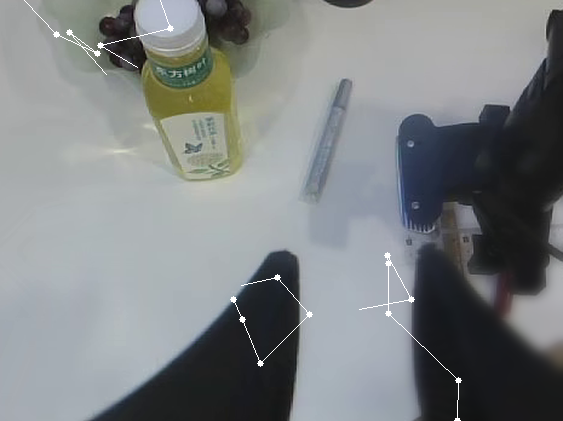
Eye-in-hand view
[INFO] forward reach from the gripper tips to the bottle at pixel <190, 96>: 0.287 m
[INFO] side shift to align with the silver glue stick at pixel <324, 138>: left by 0.025 m
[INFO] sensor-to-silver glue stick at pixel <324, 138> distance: 0.547 m
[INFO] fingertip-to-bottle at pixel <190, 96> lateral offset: left by 0.111 m
